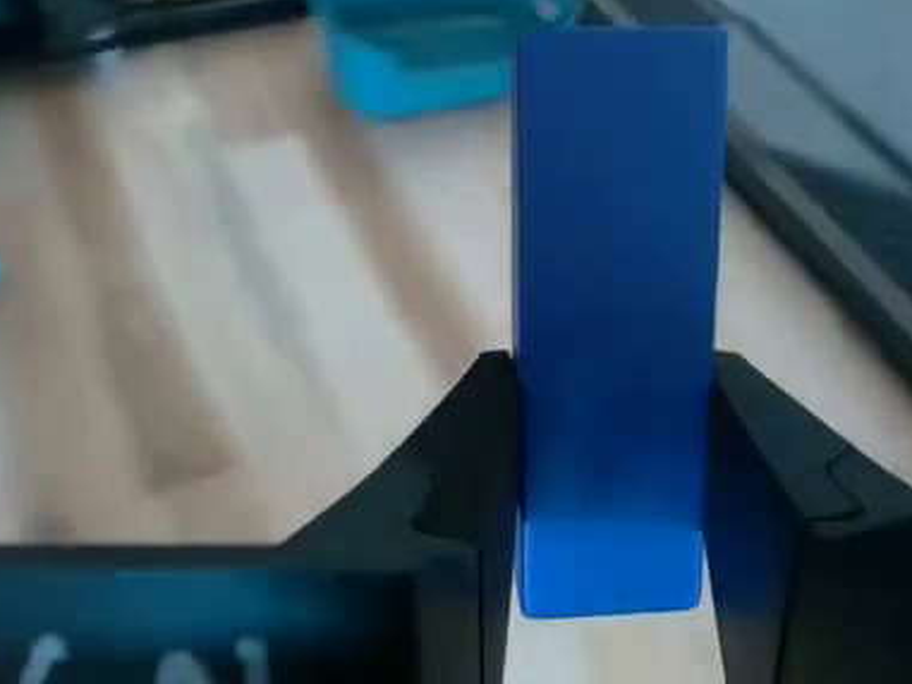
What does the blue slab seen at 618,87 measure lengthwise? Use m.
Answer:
about 0.073 metres
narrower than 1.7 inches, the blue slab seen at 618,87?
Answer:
yes
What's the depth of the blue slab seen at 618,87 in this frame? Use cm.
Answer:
about 8.9 centimetres
